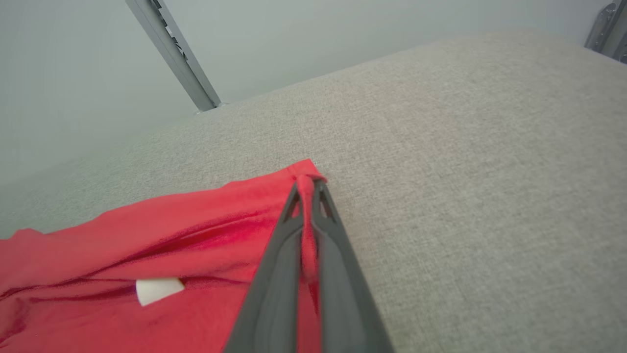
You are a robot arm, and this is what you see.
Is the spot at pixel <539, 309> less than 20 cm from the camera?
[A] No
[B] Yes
B
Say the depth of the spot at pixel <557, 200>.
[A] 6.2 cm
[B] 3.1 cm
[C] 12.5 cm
C
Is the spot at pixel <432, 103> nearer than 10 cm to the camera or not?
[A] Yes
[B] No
B
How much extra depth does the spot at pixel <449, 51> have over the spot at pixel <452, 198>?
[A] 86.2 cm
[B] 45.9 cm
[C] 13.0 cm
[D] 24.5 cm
C
